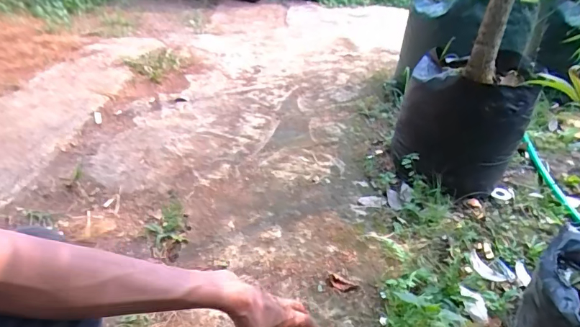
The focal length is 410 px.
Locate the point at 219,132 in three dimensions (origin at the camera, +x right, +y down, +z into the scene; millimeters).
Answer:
(-228, -98, 1313)

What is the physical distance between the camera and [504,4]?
38.95 inches

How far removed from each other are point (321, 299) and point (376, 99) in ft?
3.502

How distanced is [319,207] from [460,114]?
0.418m

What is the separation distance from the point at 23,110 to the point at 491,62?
138.6 cm

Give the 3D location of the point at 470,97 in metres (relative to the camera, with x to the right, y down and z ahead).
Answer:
(0.429, -0.156, 0.969)

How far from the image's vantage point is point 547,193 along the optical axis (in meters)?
1.130

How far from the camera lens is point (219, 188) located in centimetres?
102.5

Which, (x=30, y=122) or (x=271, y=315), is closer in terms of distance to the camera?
(x=271, y=315)

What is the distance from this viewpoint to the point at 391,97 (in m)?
1.708

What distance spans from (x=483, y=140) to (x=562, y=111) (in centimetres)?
88.8

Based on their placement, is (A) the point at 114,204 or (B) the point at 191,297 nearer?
(B) the point at 191,297

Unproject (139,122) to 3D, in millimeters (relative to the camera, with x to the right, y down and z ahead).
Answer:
(-485, -131, 1314)

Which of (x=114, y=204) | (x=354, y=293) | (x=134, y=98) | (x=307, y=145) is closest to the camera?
(x=354, y=293)

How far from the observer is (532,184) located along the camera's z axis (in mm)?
1236

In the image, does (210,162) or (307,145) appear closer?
(210,162)

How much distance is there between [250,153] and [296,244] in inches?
16.26

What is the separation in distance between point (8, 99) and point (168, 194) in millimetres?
795

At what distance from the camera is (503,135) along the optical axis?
3.299 feet

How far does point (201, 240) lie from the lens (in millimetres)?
863

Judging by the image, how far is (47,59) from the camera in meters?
1.800

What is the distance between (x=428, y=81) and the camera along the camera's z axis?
3.520ft

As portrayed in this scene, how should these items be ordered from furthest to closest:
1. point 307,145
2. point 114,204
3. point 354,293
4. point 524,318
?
point 307,145 > point 114,204 > point 354,293 > point 524,318
